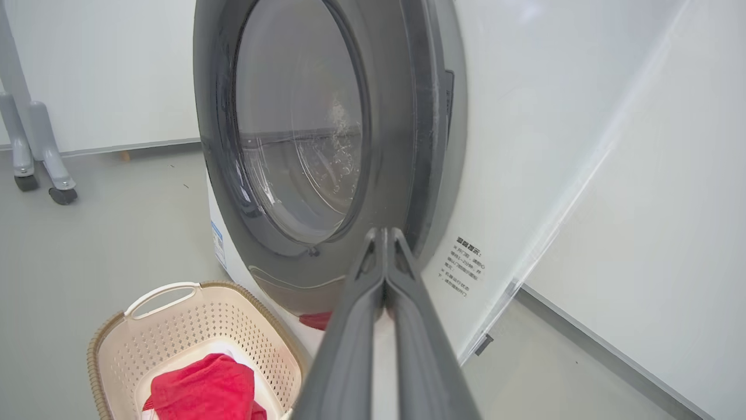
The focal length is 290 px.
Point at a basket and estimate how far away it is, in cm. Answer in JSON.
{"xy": [146, 345], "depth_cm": 42.4}
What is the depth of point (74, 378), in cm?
43.9
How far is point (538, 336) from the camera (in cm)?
76.8
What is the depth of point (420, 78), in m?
0.165
